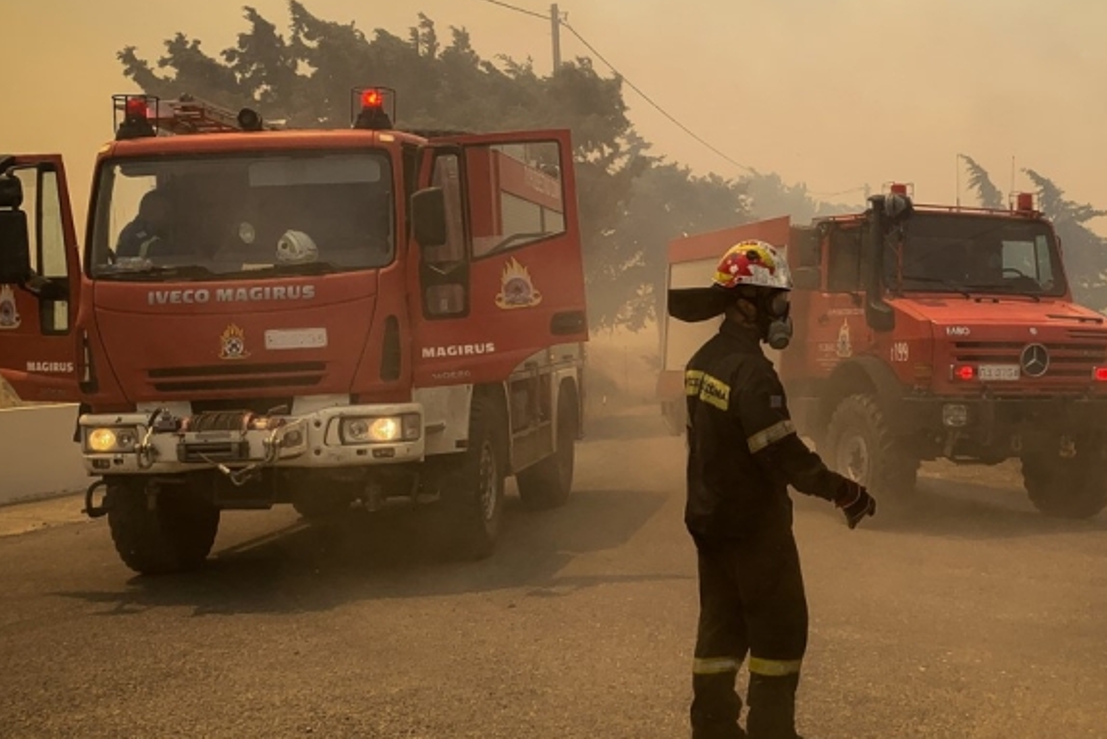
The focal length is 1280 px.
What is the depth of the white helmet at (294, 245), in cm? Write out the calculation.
Opposite edges: (275, 250), (319, 250)
Real size ≈ 30.0 cm
Apparent size = 319 − 275 = 44 px
Depth = focal length × real size / apparent size = 1280 × 30.0 / 44 = 872.7 cm
